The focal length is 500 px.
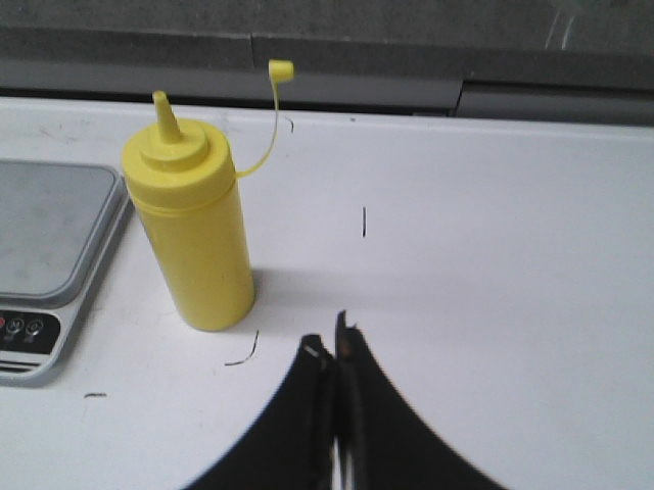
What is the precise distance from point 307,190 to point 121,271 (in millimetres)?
187

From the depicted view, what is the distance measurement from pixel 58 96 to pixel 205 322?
37.8cm

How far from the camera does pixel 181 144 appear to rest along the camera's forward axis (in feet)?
0.908

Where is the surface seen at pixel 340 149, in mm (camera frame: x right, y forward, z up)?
(18, 540, 90)

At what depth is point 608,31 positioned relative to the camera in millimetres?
525

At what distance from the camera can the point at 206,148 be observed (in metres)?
0.283

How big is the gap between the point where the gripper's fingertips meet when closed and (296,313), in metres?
0.296

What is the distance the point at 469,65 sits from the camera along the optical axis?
51.7 centimetres

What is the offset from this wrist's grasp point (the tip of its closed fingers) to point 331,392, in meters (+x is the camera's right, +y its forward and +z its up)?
(-0.002, -0.028, 0.004)

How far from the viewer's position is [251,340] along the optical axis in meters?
0.392

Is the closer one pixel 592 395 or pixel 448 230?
pixel 592 395

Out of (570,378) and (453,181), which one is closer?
(570,378)

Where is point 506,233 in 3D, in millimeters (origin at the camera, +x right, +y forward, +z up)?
(170, 469, 0)

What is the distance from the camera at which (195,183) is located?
27.3 centimetres

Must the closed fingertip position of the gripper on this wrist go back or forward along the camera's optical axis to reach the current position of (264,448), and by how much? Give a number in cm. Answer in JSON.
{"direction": "back", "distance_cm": 4.7}

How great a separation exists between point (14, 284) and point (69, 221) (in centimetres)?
6.5

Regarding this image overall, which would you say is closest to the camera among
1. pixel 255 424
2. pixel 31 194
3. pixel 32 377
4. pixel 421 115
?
pixel 255 424

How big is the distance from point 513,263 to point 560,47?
0.228 metres

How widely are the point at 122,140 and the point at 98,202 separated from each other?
134mm

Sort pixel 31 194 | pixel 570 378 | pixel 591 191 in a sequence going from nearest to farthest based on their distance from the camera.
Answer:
1. pixel 570 378
2. pixel 31 194
3. pixel 591 191

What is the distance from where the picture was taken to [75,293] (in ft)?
1.259

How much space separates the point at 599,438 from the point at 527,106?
1.184 feet

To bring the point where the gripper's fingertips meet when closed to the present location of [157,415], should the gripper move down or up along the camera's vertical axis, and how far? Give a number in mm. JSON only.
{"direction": "down", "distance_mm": 96}

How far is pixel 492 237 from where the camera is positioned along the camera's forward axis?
46.6cm

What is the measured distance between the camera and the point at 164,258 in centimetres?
32.4

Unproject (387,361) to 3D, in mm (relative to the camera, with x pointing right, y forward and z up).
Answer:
(49, 384, -98)

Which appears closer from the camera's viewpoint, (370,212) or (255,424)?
(255,424)
